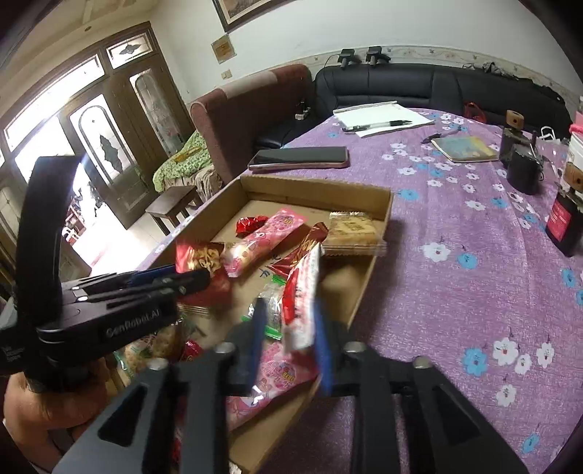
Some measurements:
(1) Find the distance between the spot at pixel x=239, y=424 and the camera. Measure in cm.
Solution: 11.1
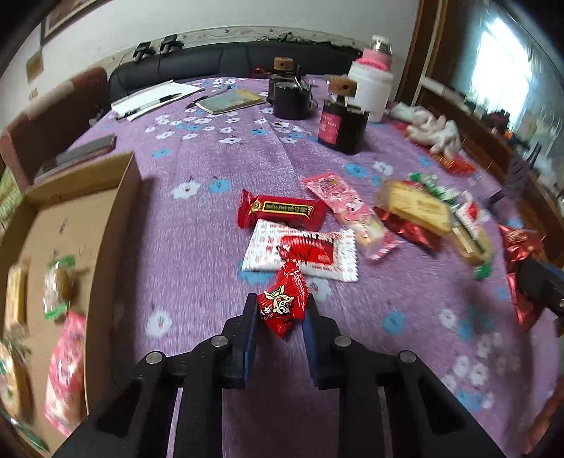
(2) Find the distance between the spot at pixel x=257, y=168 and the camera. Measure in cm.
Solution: 20.9
